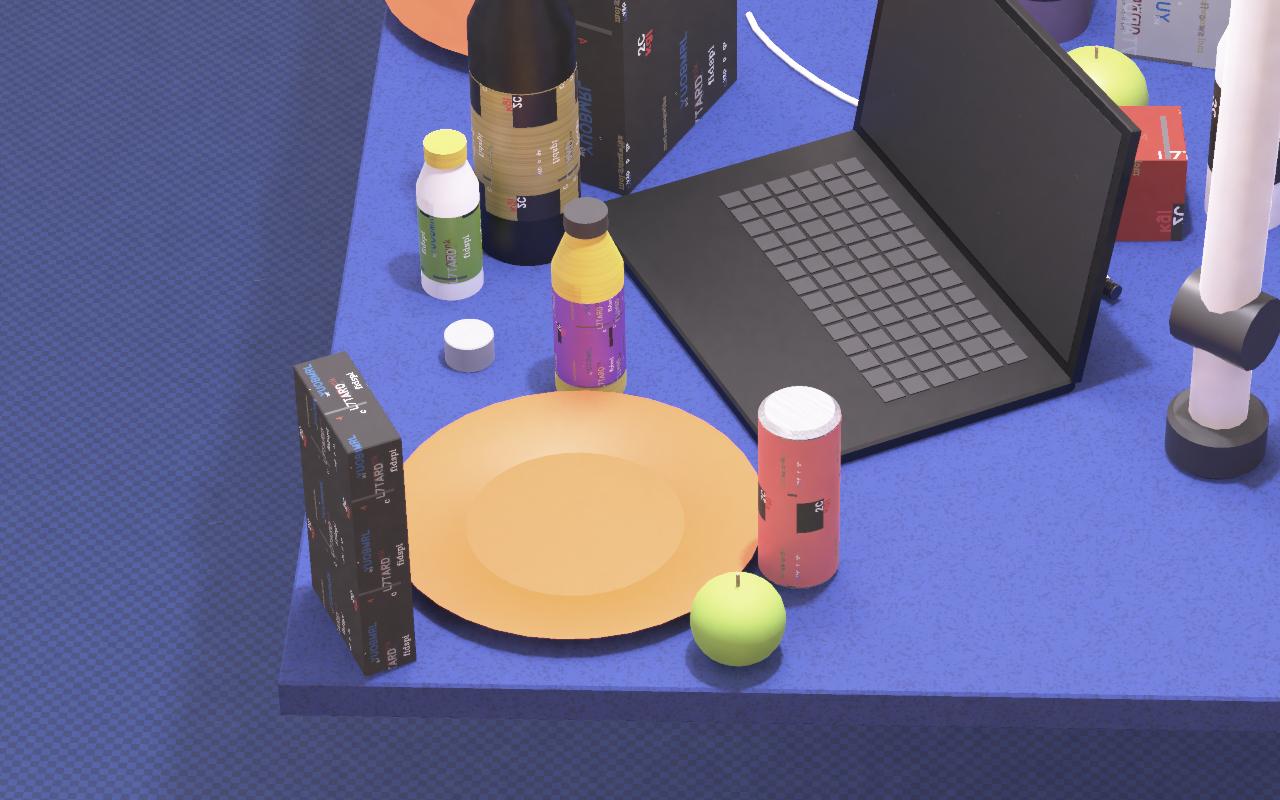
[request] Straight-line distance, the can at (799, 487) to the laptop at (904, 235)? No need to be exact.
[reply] about 0.4 metres
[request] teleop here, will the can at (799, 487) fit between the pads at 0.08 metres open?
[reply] yes
